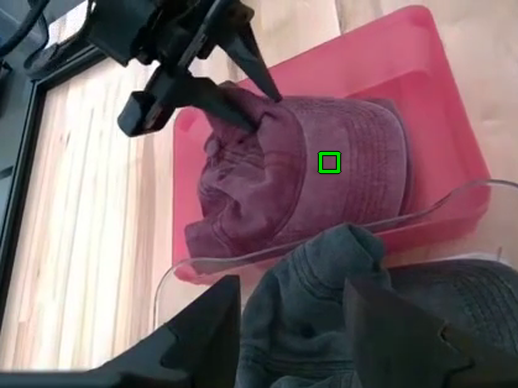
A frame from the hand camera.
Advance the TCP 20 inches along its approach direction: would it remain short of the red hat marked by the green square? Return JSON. {"estimate": false}
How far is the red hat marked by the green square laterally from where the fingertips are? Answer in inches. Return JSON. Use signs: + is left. {"left_in": -1.7}
